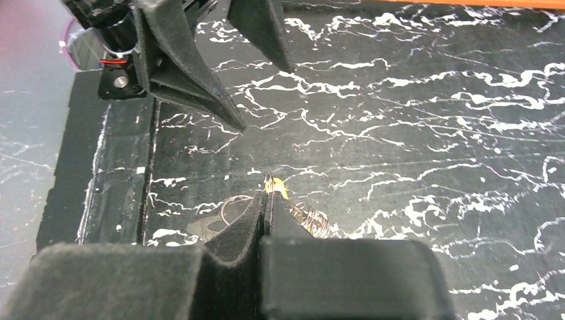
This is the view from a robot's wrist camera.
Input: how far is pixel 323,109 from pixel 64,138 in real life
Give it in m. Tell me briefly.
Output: Roughly 0.357 metres.
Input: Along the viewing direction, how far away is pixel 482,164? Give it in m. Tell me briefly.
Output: Around 0.361 metres.
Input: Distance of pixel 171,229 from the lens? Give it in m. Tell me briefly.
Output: Close to 0.339 metres.
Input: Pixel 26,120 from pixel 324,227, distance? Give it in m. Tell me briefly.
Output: Best guess: 0.439 metres.
